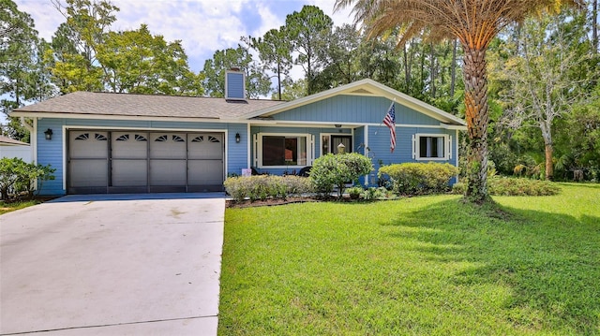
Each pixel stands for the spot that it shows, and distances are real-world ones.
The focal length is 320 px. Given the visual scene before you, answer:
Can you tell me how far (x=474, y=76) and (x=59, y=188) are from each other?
11927 millimetres

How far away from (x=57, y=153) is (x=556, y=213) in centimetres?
1314

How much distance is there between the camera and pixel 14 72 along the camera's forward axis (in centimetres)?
2447

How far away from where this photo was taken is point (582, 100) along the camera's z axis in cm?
1534

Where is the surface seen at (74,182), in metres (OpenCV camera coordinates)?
(-7.22, 0.45, 10.37)

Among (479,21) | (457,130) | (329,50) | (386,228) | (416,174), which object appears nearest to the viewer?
(386,228)

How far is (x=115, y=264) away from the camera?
383cm

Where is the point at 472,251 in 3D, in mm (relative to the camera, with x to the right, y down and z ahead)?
(2274, 1097, 4258)

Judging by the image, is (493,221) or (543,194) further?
(543,194)

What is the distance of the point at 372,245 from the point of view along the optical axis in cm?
448

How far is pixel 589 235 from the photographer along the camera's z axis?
508 cm

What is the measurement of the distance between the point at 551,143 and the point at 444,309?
57.6 feet

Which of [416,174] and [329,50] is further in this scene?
[329,50]

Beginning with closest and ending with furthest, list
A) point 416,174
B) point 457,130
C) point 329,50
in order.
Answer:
point 416,174
point 457,130
point 329,50

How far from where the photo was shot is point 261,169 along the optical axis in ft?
39.5

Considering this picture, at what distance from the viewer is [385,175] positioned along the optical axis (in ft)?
39.0

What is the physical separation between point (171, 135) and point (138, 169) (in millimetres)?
1581

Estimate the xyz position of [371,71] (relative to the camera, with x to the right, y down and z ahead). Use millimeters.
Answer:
(5190, -6988, 23438)

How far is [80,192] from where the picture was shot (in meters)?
10.4

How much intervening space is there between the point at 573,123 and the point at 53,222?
791 inches

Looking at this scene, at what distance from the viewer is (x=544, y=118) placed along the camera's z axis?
17031 mm

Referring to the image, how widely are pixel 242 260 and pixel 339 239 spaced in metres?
1.56

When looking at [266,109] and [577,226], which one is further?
[266,109]
